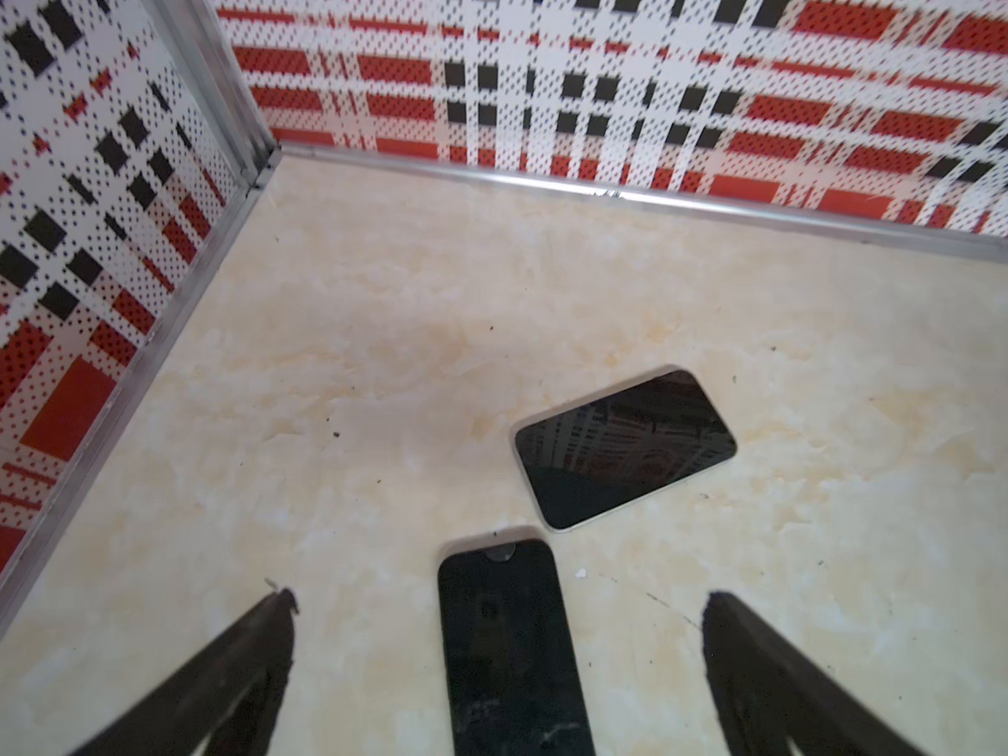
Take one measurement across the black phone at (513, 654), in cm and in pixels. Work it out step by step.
Physical span ≈ 7.3 cm
Opposite edges: (445, 664), (572, 647)
Span in pixels = √((572 − 445)² + (664 − 647)²) = 128 px
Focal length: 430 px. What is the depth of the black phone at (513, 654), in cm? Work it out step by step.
Distance from the camera = focal length × physical span ÷ span in pixels = 430 × 7.3 ÷ 128 = 24.5 cm
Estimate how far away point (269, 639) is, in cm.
8.5
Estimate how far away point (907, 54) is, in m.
0.341
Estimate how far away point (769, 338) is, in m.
0.351
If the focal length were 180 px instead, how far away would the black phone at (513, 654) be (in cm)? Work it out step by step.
Distance from the camera = focal length × physical span ÷ span in pixels = 180 × 7.3 ÷ 128 = 10.3 cm
